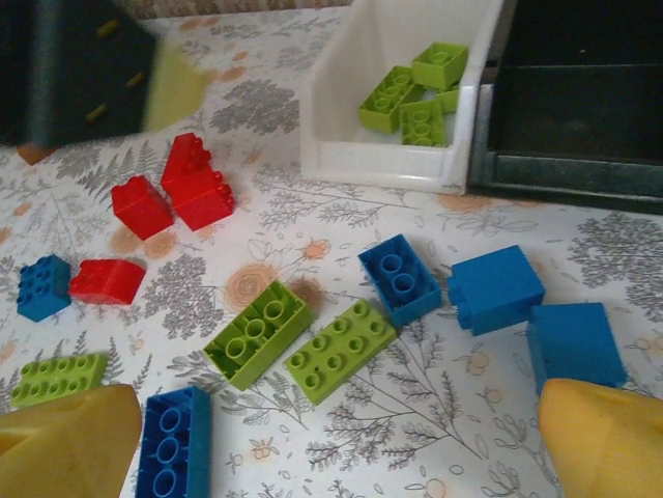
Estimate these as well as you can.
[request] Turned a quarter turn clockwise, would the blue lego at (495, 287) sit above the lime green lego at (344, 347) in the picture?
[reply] no
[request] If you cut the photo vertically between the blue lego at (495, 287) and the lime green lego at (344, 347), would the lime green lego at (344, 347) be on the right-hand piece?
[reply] no
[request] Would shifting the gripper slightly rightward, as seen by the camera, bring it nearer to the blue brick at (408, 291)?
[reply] yes
